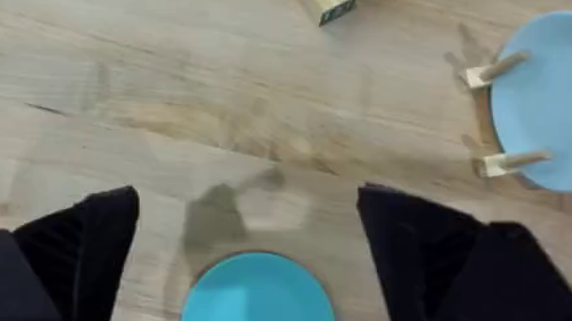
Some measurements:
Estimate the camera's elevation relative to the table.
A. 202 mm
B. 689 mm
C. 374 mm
C
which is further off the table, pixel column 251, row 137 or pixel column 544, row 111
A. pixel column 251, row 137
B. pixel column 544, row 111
B
